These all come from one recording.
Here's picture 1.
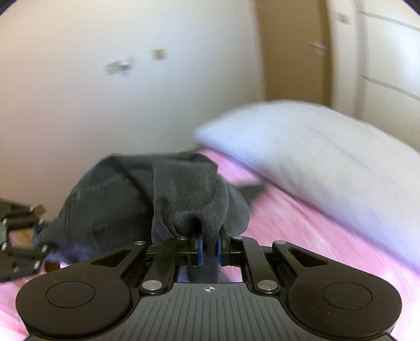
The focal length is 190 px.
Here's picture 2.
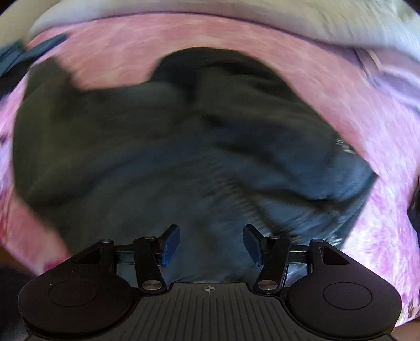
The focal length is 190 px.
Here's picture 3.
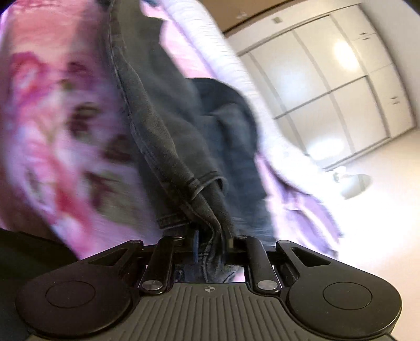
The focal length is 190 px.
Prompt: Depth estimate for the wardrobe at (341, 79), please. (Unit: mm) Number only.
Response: 1613

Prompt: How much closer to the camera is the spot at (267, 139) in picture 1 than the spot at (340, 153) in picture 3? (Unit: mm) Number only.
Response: 1452

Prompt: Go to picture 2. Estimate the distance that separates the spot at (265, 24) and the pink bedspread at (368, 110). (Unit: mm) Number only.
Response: 442

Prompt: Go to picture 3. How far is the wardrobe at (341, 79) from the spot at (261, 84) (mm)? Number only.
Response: 972

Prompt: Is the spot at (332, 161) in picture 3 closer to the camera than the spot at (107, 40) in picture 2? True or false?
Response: False

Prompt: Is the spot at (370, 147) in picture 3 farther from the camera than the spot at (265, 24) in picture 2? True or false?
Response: True

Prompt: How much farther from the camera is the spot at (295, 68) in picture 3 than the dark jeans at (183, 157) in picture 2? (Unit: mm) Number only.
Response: 1511

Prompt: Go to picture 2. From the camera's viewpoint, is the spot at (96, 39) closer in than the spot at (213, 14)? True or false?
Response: True

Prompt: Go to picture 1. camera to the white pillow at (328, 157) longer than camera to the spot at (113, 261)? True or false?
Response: True

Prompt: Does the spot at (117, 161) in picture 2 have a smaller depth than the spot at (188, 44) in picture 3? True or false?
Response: True

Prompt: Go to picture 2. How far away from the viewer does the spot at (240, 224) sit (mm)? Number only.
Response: 219

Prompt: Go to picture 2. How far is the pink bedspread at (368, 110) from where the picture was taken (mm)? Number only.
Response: 397

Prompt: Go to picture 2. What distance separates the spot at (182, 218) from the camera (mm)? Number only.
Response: 219

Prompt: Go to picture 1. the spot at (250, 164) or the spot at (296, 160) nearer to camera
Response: spot at (296, 160)

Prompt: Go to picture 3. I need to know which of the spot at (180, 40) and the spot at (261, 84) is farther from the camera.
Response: spot at (261, 84)

